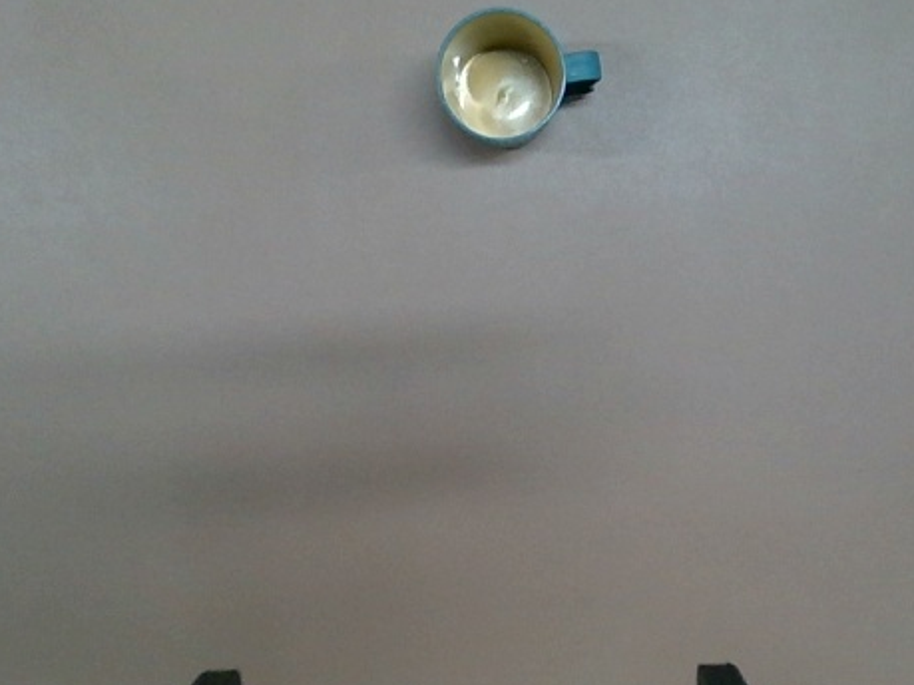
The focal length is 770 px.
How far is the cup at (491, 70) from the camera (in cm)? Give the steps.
True size ~ 9.5 cm
Endpoints: (444, 44), (557, 107)
Size in the image = sqrt((557 - 444)**2 + (107 - 44)**2) = 129 px
Distance from the camera = focal length * true size / size in the image = 770 * 9.5 / 129 = 56.7 cm
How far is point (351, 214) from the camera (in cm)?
60.5
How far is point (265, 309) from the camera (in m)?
0.621
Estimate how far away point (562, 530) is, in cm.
66.0
